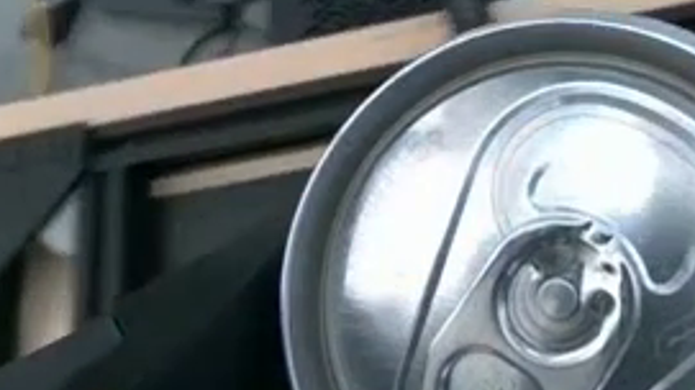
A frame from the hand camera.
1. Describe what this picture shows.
A close-up of the silver top of a drink can with its pull tab, in front of a blurry background of dark shapes and light wood-coloured strips.
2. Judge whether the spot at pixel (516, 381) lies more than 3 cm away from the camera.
Yep
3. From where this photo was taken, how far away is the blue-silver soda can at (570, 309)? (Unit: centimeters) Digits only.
8.0
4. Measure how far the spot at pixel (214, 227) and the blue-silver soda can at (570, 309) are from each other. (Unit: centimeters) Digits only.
25.9
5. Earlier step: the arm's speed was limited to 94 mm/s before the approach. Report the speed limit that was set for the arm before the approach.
94 mm/s
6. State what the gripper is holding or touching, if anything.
Can't tell; no clear grip visible
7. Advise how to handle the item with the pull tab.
Grip it gently around its sides so it doesn't dent, and avoid catching the tab.
